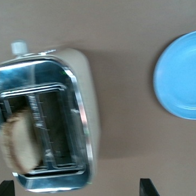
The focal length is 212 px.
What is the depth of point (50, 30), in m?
0.470
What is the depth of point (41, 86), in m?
0.322
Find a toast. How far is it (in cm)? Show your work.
Location: (22, 142)
Opposite edges: (11, 116), (28, 172)
Size in pixels = √((28 − 11)² + (172 − 116)²) = 59 px
True size ≈ 9.6 cm
Distance from the camera = focal length × true size ÷ size in pixels = 212 × 9.6 ÷ 59 = 34.5 cm
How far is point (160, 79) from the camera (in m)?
0.470
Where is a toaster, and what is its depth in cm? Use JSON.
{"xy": [46, 118], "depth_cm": 34.3}
